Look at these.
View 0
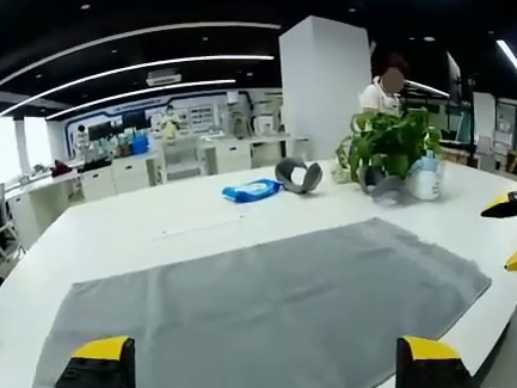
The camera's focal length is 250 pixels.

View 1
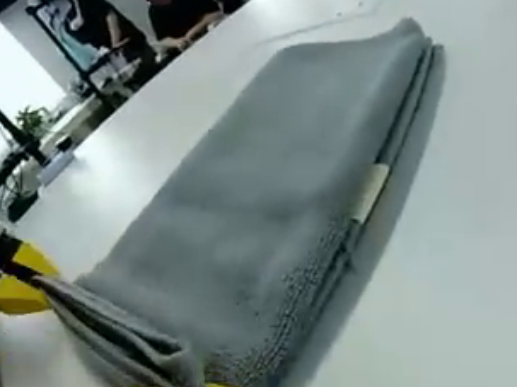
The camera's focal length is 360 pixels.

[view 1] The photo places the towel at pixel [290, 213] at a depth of 18.6cm.
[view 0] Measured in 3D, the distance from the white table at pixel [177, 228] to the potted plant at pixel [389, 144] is 66.7cm.
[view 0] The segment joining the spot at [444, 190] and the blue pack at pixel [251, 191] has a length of 74.3cm.
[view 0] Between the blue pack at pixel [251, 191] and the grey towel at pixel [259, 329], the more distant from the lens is the blue pack.
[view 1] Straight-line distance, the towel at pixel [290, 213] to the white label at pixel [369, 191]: 4.3cm.
